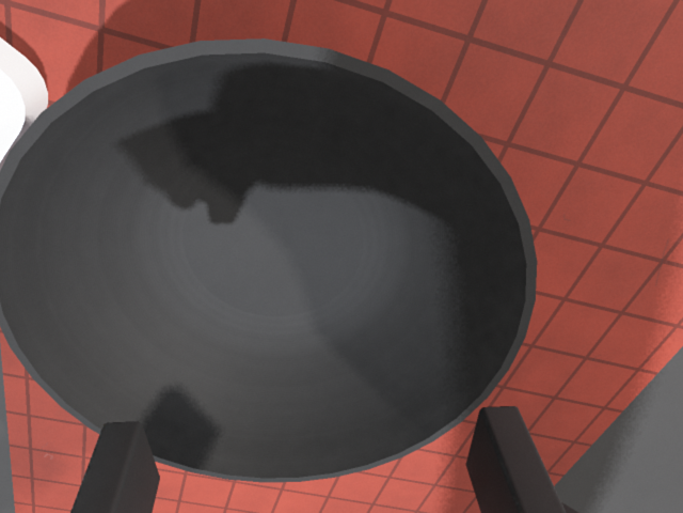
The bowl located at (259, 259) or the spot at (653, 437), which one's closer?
The bowl located at (259, 259)
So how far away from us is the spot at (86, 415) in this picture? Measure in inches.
Approximately 6.9 inches
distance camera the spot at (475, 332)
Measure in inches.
Approximately 7.0 inches
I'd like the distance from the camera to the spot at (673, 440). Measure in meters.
Approximately 0.278 meters
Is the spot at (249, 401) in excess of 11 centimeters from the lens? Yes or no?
Yes
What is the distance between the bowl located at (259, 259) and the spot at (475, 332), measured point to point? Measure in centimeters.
Approximately 8.6 centimeters
